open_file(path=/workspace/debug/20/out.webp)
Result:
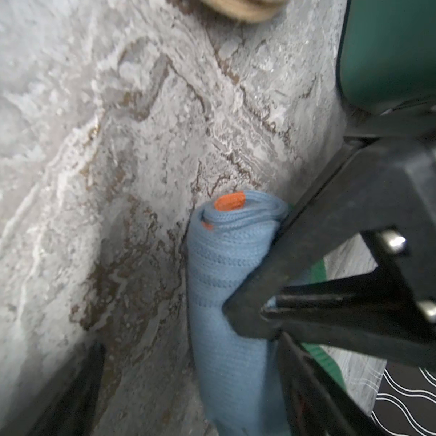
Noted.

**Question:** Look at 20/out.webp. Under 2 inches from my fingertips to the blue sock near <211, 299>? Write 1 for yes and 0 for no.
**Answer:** 1

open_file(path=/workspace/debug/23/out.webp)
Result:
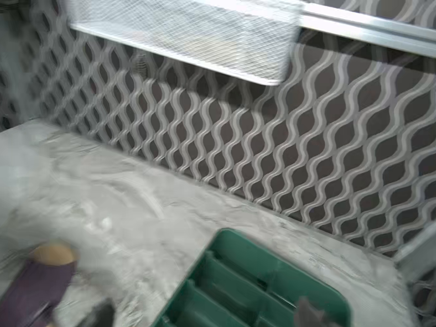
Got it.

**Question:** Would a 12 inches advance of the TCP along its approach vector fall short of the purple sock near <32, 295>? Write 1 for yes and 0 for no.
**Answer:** 0

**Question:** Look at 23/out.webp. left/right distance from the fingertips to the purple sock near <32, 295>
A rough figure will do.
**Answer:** Left by 11 inches

